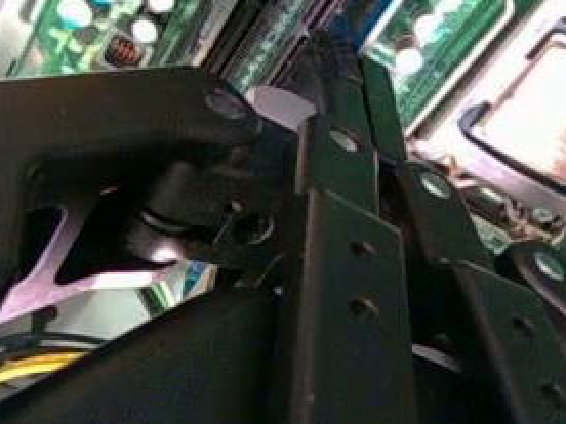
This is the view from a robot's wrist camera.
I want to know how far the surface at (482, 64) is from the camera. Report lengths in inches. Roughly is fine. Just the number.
7
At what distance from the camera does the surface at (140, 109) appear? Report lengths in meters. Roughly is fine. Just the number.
0.11
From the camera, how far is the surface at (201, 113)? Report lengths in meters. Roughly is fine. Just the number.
0.11
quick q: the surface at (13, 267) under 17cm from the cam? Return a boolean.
true
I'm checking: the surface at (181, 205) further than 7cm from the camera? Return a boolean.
true
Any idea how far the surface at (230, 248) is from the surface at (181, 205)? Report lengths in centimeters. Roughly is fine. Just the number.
1
